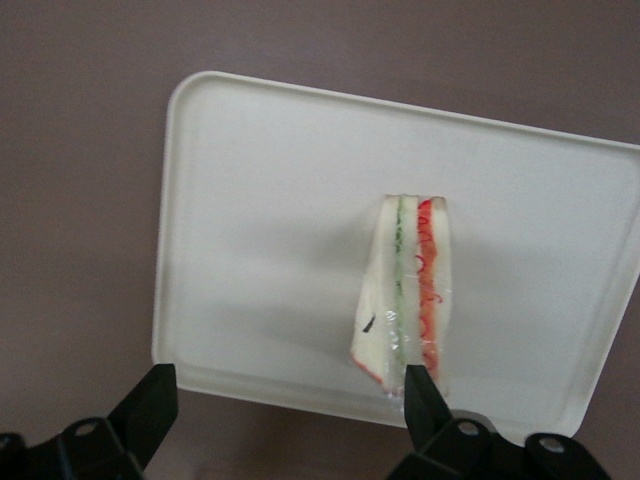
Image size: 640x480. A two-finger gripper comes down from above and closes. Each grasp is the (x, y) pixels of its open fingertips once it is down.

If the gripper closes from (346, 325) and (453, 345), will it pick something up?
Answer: Yes

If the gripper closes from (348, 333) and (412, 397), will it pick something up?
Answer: No

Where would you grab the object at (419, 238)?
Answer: [[351, 315], [441, 351]]

